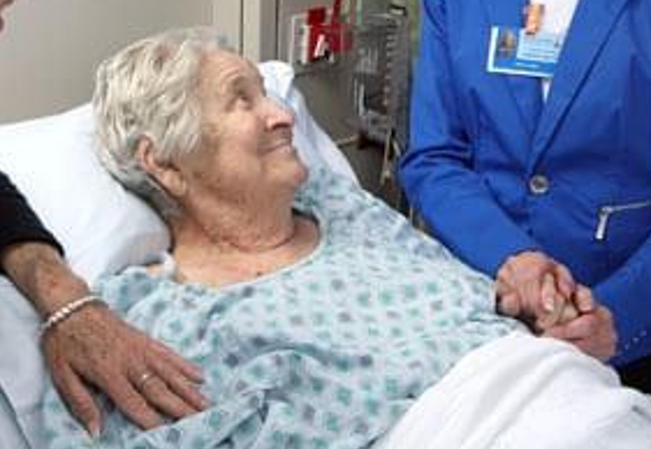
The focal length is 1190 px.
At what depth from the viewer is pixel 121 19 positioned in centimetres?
243

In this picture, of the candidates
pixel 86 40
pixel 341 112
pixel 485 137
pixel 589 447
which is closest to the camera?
pixel 589 447

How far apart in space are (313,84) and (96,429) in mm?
1416

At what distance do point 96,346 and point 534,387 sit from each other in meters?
0.54

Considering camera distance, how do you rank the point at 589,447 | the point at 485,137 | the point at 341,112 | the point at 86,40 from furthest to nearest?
the point at 341,112 > the point at 86,40 > the point at 485,137 > the point at 589,447

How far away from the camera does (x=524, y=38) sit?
1.94 meters

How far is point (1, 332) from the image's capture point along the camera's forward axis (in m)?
1.53

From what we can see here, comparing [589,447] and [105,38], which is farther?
[105,38]

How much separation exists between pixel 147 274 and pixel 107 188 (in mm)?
200

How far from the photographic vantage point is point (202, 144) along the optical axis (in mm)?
1742

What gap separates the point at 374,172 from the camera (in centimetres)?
287

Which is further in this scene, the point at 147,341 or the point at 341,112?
the point at 341,112

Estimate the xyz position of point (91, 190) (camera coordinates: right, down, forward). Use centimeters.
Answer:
(-34, -5, 180)

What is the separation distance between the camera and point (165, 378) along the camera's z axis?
146cm

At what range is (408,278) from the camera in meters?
1.72

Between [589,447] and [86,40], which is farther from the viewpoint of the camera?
[86,40]

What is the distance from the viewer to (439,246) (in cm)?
188

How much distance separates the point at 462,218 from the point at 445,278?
0.73 feet

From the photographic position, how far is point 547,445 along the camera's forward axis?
1385 millimetres

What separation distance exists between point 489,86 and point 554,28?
0.14 m

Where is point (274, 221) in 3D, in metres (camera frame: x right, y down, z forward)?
(-0.07, -0.01, 1.78)

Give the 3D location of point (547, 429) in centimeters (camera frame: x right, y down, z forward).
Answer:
(27, 24, 141)

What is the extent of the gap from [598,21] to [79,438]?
3.32 ft
